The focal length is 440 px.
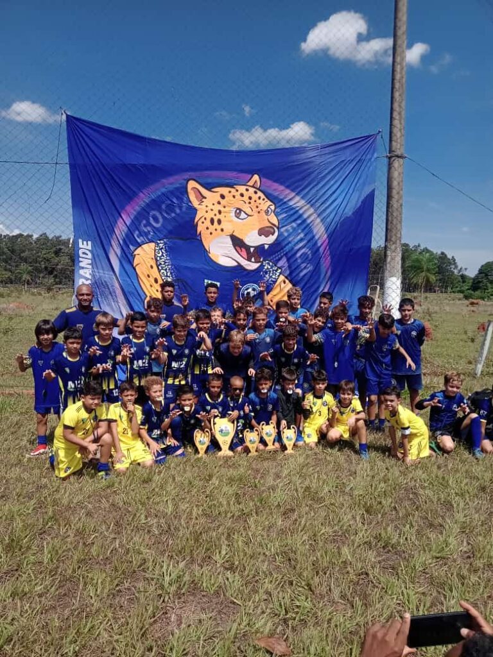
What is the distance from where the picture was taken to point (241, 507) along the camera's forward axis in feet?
12.2

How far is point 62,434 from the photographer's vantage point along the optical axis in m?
4.39

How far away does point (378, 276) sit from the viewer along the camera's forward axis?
7.96 m

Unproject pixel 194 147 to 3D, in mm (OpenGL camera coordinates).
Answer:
(-787, 2751, -6727)

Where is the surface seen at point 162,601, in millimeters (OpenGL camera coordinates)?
(-509, -1646, -2662)

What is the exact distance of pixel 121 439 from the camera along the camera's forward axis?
4871 mm

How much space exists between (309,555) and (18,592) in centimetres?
188

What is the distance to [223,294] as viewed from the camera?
22.5ft

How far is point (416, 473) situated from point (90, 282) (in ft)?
15.9

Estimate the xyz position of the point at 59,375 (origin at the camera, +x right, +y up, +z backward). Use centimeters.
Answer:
(-205, -52, -485)

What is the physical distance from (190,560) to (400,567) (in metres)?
1.44

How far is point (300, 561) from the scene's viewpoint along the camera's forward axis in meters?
3.01

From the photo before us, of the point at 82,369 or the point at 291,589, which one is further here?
the point at 82,369

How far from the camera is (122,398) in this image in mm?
4855

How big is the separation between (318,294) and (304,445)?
256cm

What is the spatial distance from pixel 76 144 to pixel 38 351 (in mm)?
3109

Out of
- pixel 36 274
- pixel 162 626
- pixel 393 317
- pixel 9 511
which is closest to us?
pixel 162 626

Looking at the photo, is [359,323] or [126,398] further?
[359,323]

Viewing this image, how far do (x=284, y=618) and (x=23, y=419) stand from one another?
15.6 feet

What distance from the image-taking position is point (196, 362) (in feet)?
18.3

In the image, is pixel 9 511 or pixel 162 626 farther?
pixel 9 511

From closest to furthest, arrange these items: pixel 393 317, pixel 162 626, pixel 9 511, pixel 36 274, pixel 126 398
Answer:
pixel 162 626 → pixel 9 511 → pixel 126 398 → pixel 393 317 → pixel 36 274

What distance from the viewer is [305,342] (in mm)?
5883
